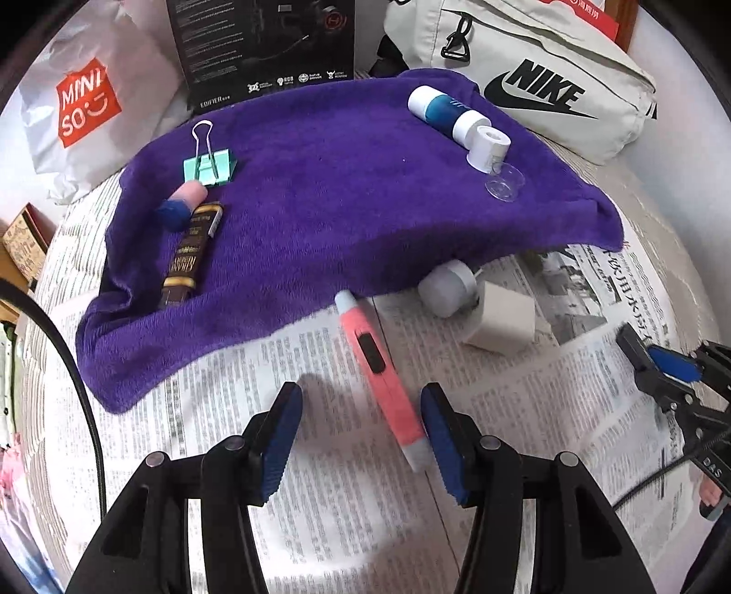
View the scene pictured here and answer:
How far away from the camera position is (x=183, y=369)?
0.417 ft

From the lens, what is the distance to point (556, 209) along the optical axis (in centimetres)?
12.8

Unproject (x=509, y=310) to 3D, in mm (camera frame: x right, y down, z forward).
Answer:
(67, -3, 115)

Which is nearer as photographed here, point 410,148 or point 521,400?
point 521,400

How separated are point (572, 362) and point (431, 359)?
9.1cm

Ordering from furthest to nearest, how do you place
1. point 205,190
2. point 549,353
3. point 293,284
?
point 205,190
point 549,353
point 293,284

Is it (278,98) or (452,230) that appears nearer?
(452,230)

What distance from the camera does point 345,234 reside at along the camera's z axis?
0.155 meters

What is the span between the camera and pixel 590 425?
0.113 meters

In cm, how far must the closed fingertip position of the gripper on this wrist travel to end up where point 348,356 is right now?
1.7

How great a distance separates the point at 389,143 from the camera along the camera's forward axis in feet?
0.641

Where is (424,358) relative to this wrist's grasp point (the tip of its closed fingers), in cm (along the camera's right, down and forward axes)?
(3.1, -1.5, 0.1)

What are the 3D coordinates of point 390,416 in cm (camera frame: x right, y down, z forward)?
(1.2, 4.1, 11.0)

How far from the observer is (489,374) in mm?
128

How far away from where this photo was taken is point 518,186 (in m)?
0.181

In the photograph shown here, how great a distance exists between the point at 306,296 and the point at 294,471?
0.078m

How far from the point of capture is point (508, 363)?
0.429 feet

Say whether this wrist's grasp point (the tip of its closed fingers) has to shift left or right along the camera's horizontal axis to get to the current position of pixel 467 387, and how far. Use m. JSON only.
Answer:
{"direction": "right", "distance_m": 0.052}

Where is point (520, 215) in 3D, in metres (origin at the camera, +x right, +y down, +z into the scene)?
(0.083, -0.053, 0.123)

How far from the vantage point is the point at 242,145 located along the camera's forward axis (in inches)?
7.74

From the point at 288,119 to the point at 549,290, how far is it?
0.830ft

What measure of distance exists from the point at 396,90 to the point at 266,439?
0.979 feet

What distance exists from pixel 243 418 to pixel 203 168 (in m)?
0.180

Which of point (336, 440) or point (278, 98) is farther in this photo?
point (278, 98)

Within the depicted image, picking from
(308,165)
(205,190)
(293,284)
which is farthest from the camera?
(308,165)

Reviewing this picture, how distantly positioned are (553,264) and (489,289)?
3.39 inches

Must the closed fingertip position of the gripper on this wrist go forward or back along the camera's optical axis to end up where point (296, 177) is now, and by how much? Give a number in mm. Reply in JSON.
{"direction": "forward", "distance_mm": 46}
